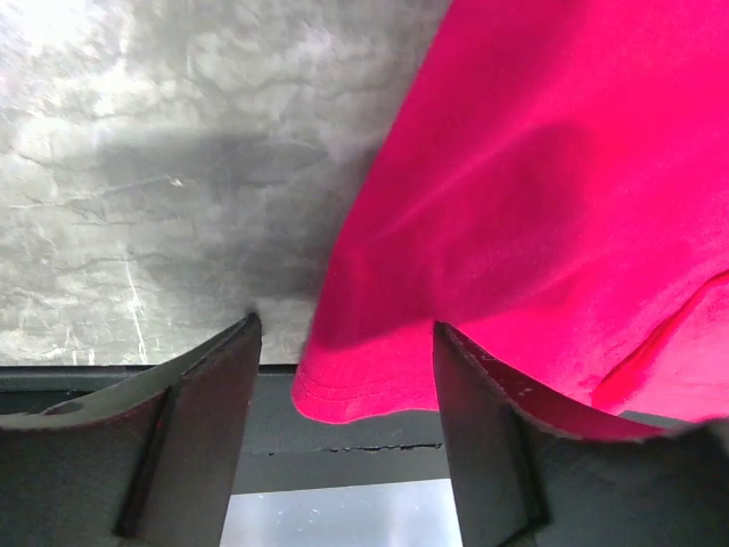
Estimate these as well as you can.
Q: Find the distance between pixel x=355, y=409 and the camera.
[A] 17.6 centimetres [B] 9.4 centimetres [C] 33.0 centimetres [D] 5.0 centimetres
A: [A] 17.6 centimetres
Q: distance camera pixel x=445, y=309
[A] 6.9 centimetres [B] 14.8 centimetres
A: [B] 14.8 centimetres
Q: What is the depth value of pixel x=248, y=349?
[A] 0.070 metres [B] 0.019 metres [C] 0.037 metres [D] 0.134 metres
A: [D] 0.134 metres
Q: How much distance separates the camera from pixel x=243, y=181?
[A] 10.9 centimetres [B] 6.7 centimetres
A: [A] 10.9 centimetres
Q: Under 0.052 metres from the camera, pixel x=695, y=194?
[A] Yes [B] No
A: [B] No
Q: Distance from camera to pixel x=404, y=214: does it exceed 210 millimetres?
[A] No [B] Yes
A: [A] No
